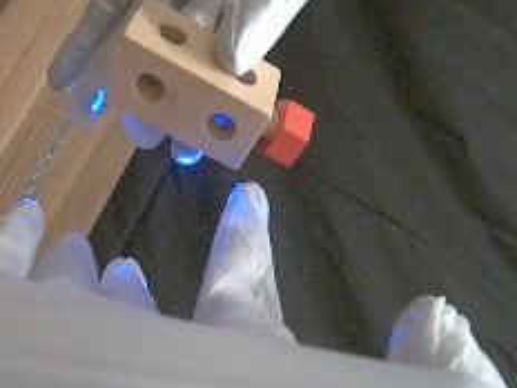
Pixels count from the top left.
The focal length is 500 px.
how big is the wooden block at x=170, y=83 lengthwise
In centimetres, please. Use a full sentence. The overall length of the wooden block at x=170, y=83 works out to 6.8 cm.
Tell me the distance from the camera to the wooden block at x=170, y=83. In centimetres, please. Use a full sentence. The scene depth at the wooden block at x=170, y=83 is 20.4 cm.
